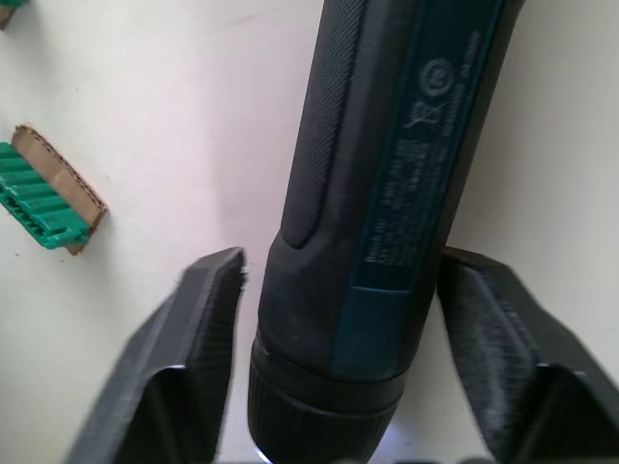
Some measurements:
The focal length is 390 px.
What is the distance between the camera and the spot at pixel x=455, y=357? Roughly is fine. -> 0.08 m
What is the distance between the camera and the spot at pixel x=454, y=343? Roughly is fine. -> 0.08 m
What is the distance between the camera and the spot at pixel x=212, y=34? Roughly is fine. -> 0.11 m
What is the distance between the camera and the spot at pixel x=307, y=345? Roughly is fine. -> 0.08 m
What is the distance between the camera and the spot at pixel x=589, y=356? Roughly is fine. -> 0.06 m
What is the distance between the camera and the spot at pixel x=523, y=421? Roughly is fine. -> 0.06 m
